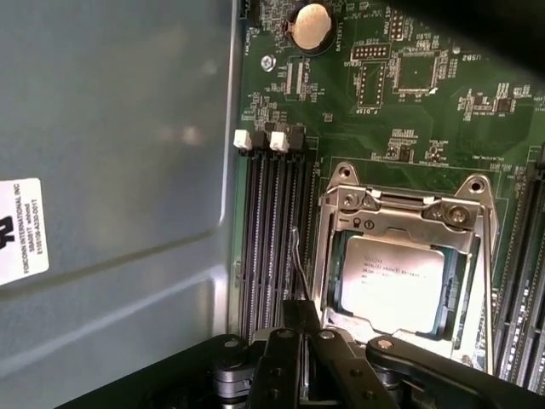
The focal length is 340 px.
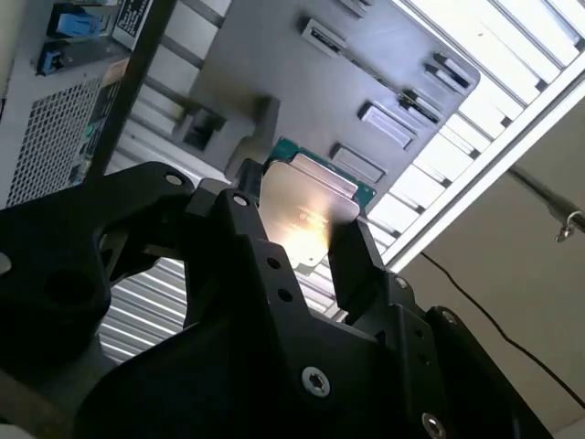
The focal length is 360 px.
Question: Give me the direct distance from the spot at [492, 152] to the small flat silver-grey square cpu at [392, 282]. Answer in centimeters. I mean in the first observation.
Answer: about 6.8 cm

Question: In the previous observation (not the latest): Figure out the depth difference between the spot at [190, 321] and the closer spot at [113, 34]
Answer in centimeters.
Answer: about 6.8 cm

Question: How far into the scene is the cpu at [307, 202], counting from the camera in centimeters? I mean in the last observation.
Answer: about 14.3 cm

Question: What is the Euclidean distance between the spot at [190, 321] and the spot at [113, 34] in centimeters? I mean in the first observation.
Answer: about 14.0 cm

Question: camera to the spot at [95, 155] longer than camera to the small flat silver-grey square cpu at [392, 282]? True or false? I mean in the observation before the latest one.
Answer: false

